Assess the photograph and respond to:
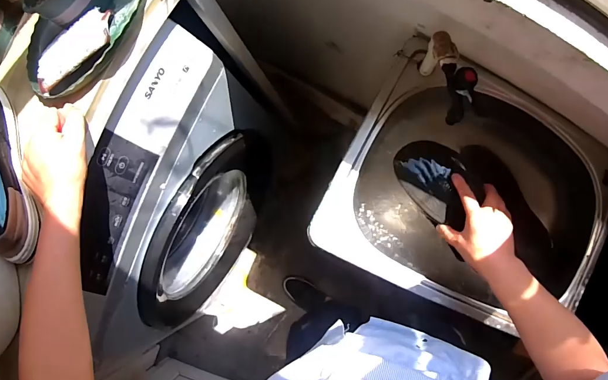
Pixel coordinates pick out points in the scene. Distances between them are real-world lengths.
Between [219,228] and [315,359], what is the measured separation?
2.010 ft

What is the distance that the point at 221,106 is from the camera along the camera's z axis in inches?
23.39

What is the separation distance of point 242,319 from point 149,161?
3.281ft

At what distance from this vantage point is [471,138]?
651 millimetres

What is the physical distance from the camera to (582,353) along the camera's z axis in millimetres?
289

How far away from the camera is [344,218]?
0.566m

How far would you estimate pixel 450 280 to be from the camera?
0.602 m

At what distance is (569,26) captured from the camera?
23.4cm

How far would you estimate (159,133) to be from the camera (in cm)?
47.5

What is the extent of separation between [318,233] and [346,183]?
9.1cm

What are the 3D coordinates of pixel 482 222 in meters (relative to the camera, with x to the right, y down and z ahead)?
(0.246, 0.045, 0.459)

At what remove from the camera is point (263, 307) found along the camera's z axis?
1.302 metres

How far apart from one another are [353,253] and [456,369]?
9.39 inches

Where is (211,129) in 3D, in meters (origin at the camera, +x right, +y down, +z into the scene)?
(-0.160, -0.101, 0.595)

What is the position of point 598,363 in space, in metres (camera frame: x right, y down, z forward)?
(0.319, 0.203, 0.271)

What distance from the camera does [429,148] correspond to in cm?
52.2
